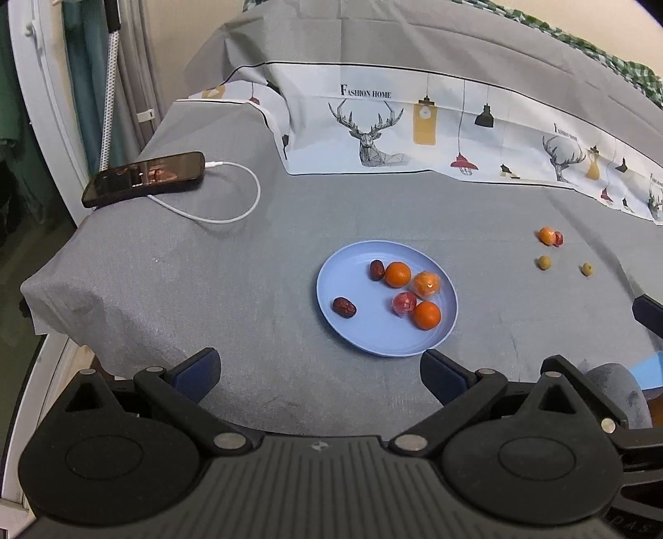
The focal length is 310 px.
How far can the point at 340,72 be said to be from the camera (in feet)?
1.998

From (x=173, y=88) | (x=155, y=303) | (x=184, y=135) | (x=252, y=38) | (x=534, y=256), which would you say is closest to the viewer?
(x=155, y=303)

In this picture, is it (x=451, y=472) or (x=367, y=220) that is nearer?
(x=451, y=472)

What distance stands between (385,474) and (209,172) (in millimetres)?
379

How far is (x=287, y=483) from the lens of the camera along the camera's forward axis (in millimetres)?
48

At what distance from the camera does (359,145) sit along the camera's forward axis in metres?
0.682

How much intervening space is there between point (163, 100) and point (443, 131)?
0.899 m

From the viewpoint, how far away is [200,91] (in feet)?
2.128

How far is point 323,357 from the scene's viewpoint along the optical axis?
355 millimetres

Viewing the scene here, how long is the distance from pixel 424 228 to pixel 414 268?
119 mm

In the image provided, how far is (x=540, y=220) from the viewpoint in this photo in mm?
566

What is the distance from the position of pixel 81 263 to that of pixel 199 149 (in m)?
0.225

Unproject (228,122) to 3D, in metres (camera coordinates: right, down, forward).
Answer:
(-0.154, -0.252, 0.444)

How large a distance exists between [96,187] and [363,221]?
0.427m

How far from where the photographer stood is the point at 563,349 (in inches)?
14.16

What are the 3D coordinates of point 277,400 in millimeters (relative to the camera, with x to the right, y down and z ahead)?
(-47, 129, 303)

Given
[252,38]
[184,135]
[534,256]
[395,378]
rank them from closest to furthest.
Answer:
[395,378] < [184,135] < [534,256] < [252,38]

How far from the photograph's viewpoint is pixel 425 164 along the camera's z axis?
2.183 feet

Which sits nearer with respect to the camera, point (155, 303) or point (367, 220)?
point (155, 303)

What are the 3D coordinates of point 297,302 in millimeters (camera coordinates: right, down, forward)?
(-32, 32, 392)

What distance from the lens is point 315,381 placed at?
33.6cm

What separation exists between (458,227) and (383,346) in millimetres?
303

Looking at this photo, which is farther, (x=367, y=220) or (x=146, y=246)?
(x=367, y=220)
